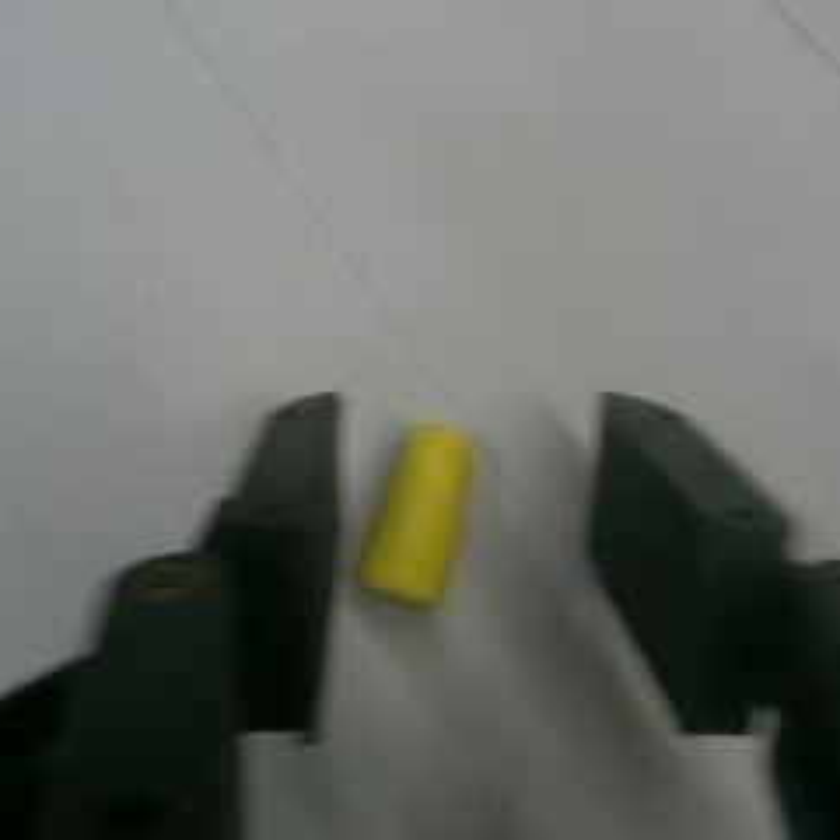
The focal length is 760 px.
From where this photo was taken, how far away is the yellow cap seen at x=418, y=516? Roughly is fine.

It's about 4 inches away.

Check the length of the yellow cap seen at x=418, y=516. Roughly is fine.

1 inch end to end.

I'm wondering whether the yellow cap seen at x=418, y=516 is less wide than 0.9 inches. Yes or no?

yes

